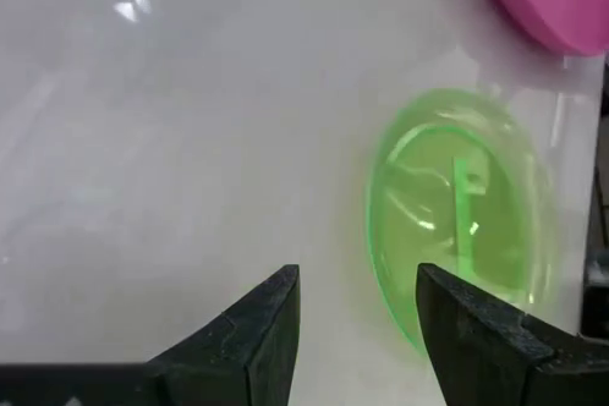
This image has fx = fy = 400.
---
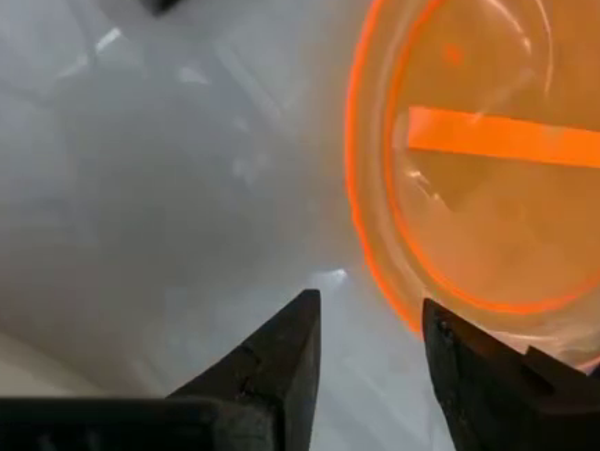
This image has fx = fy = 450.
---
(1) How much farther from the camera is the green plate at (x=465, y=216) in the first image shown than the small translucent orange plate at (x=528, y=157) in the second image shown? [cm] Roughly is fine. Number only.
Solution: 9
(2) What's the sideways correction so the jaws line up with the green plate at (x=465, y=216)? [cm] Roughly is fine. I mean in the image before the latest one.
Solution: right by 8
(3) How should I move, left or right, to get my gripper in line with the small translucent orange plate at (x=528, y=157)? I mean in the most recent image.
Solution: right
